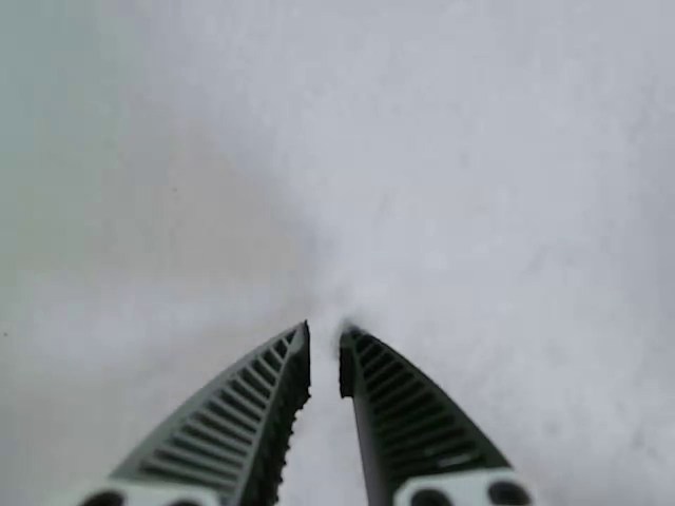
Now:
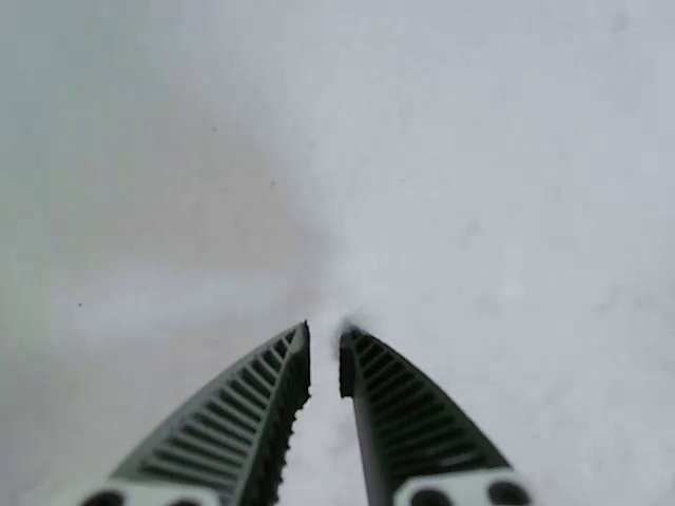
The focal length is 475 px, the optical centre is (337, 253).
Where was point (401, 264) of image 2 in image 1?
[318, 251]
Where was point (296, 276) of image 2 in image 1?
[215, 278]
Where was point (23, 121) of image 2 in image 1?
out of view
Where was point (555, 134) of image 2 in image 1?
[453, 99]
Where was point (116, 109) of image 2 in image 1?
[11, 138]
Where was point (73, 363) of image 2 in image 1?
[9, 392]
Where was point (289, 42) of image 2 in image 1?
[170, 46]
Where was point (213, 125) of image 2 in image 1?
[108, 140]
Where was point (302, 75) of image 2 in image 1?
[188, 77]
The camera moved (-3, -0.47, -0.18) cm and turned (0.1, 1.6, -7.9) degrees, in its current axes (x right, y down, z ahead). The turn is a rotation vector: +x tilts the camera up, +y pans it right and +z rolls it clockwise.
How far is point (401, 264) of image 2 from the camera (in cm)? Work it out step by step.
Match in image 1: (318, 251)
Lens distortion: small
Without the rotation = (318, 251) rotated by (-0.1, -1.6, 7.9) degrees = (305, 248)
Shift in x = 305 - 401 = -96 px
Pixels from centre = 305 - 337 = -32 px
Depth = (focal length * move right - pixels from centre * move ahead) / shift = (475 * (-3) - (-32) * (-0.18)) / (-96) = (-1425 - 5.76) / (-96) = -1430.76 / (-96) = 14.9 cm
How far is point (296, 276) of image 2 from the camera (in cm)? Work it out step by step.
Match in image 1: (215, 278)
Lens distortion: small
Without the rotation = (215, 278) rotated by (-0.1, -1.6, 7.9) degrees = (198, 261)
Shift in x = 198 - 296 = -98 px
Pixels from centre = 198 - 337 = -139 px
Depth = (focal length * move right - pixels from centre * move ahead) / shift = (475 * (-3) - (-139) * (-0.18)) / (-98) = (-1425 - 25.02) / (-98) = -1450.02 / (-98) = 14.8 cm
